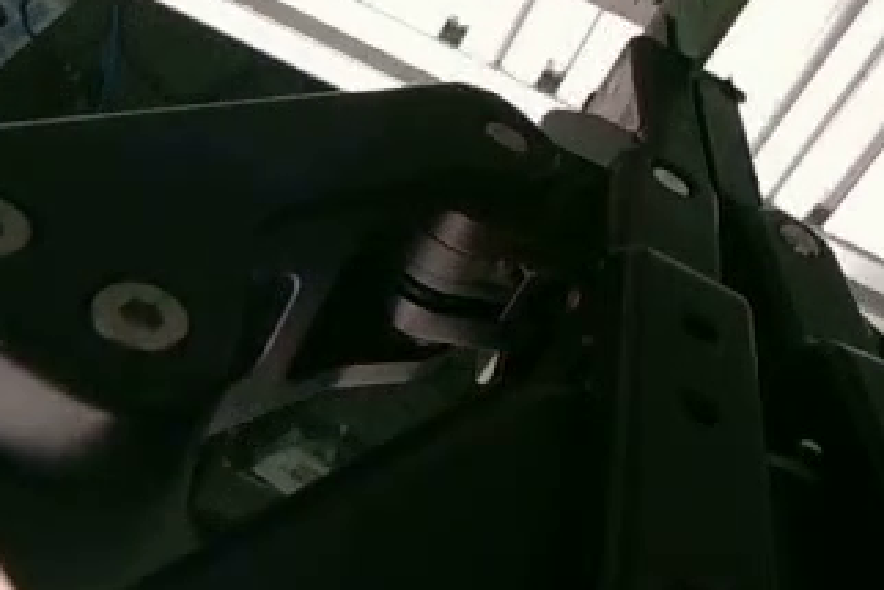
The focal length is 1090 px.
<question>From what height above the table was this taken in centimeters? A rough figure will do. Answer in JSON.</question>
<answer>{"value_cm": 36}</answer>
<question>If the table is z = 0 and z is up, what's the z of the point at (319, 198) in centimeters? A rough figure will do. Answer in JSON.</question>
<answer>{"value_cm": 28}</answer>
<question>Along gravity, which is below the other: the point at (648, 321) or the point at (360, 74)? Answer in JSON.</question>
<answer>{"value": "point at (360, 74)"}</answer>
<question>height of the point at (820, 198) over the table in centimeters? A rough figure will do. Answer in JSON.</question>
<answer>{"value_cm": 0}</answer>
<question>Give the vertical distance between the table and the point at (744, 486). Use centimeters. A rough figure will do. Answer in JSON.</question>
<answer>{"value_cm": 30}</answer>
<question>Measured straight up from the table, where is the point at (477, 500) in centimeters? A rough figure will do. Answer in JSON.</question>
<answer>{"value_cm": 31}</answer>
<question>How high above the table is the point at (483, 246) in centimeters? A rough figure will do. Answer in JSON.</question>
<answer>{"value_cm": 27}</answer>
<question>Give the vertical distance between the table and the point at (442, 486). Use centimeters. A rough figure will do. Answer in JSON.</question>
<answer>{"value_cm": 31}</answer>
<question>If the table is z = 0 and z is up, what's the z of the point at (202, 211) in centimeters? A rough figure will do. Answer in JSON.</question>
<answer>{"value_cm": 29}</answer>
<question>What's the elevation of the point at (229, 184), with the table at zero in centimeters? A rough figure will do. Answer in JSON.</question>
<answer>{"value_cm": 28}</answer>
